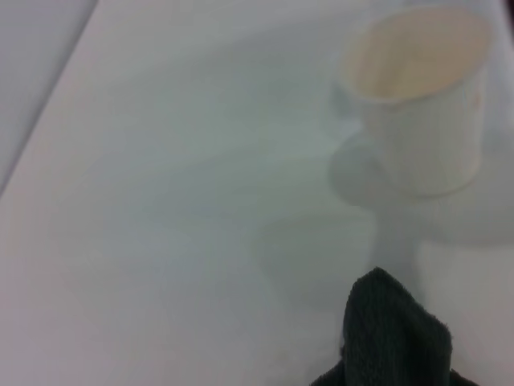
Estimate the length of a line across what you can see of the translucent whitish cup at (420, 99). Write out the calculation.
Real size ≈ 6.1 cm
Endpoints: (353, 93), (483, 105)
Size in the image = √((483 − 353)² + (105 − 93)²) = 131 px
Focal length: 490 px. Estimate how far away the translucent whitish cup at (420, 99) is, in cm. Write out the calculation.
Distance = focal length × real size ÷ size in the image = 490 × 6.1 ÷ 131 = 22.8 cm
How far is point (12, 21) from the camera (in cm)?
49.6
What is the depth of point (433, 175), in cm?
26.1
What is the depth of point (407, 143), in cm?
24.0
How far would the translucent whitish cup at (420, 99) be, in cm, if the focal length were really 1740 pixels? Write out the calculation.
Distance = focal length × real size ÷ size in the image = 1740 × 6.1 ÷ 131 = 81.0 cm
